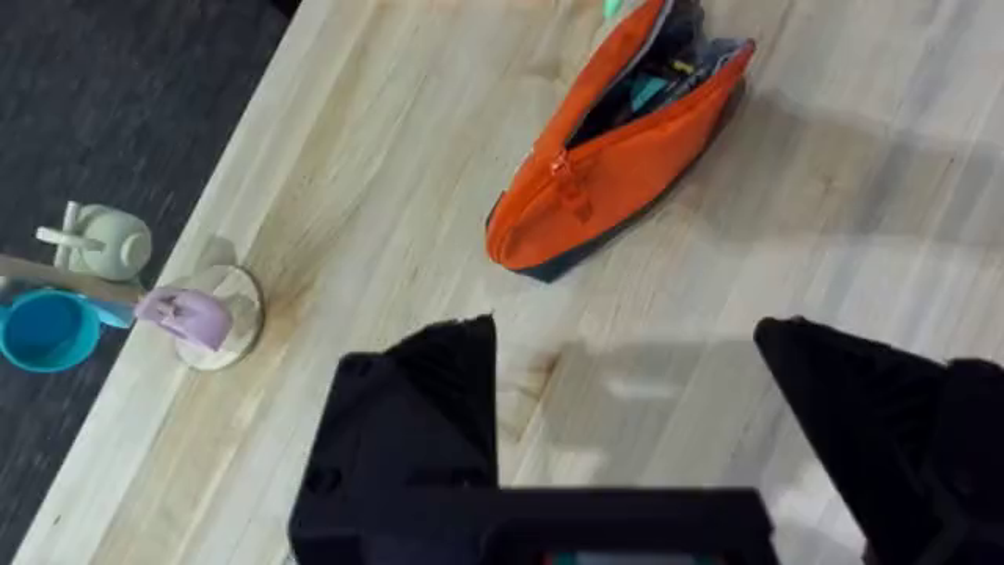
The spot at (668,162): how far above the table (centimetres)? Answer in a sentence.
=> Its height is 4 cm.
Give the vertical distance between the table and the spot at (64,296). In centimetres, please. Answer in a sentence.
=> It's 15 cm up.
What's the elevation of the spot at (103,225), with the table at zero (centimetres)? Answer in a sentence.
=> It's 14 cm up.
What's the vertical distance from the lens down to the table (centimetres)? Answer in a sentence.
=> It's 44 cm up.
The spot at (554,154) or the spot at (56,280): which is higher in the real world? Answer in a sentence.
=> The spot at (56,280) is higher.
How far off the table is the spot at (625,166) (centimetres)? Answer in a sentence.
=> It's 6 cm up.
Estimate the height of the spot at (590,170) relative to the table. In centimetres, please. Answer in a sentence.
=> It's 8 cm up.
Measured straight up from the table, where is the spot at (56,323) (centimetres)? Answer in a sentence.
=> It's 15 cm up.
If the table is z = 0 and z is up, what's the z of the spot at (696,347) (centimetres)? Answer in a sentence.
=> Its height is 0 cm.
